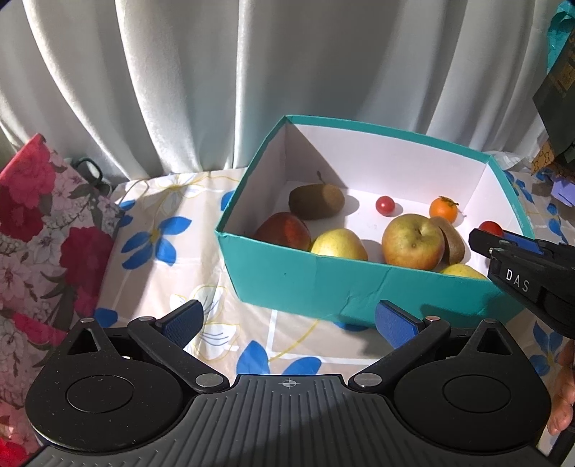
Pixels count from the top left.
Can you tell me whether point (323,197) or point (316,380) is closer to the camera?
point (316,380)
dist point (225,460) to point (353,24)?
41.5 cm
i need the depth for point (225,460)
3.6 cm
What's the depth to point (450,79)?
33.3 cm
